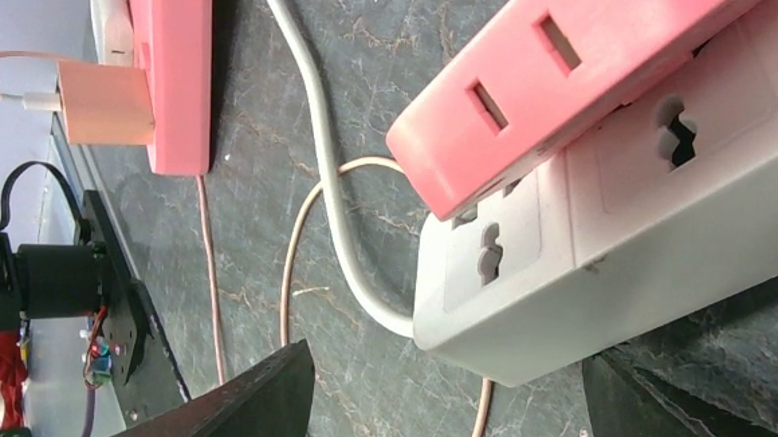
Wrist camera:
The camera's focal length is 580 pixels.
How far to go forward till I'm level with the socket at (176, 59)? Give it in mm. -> Close to 204 millimetres.
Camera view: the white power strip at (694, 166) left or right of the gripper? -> Hmm, right.
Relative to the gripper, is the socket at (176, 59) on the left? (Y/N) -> Y.
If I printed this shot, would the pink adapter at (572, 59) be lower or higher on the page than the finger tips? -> The pink adapter at (572, 59) is higher in the shot.
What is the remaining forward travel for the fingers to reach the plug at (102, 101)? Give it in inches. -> Around 7.6 inches to go.
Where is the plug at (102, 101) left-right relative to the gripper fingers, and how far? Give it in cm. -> 18.8 centimetres to the left, approximately.
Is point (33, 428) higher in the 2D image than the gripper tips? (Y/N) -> N.
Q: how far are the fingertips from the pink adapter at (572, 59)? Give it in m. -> 0.084 metres, roughly.
